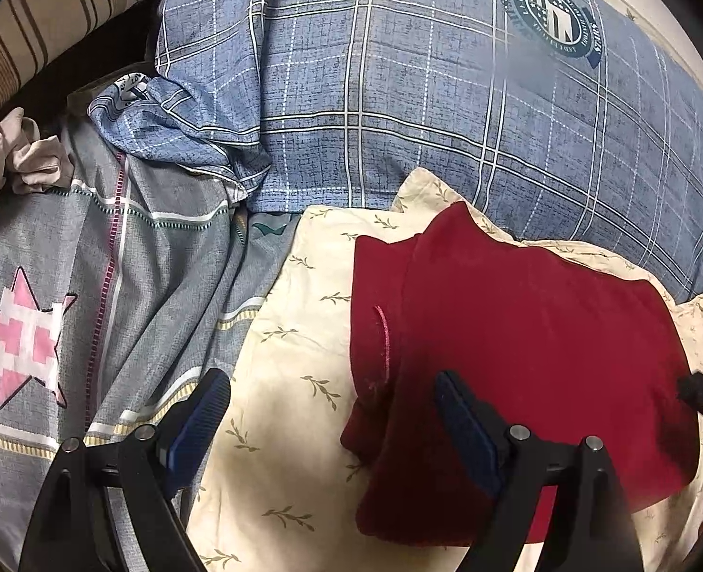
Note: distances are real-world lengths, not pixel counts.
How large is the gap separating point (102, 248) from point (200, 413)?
17.4 centimetres

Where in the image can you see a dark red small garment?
(513, 342)

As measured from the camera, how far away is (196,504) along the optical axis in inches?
4.34

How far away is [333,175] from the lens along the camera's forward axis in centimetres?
30.6

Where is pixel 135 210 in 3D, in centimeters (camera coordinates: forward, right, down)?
(19.3, -18.0, -6.5)

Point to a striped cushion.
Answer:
[26,37]

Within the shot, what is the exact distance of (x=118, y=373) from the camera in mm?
147

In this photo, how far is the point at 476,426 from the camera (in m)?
0.08

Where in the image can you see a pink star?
(26, 333)

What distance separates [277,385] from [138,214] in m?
0.18

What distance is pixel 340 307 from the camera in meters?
0.20

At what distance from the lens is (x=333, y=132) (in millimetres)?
274

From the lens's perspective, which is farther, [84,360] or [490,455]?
[84,360]

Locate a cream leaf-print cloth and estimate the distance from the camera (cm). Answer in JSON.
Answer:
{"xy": [289, 342], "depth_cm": 18.1}

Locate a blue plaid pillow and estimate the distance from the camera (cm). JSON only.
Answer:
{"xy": [441, 89], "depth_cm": 24.2}

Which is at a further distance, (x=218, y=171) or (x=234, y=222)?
(x=234, y=222)

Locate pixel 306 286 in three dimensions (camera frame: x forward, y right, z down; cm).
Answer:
(22.2, -3.4, 0.0)

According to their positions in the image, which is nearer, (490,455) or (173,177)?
(490,455)

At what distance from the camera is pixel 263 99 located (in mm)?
267

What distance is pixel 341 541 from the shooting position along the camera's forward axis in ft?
0.33

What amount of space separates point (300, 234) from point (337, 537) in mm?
240

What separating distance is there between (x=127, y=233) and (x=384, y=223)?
23.7 cm
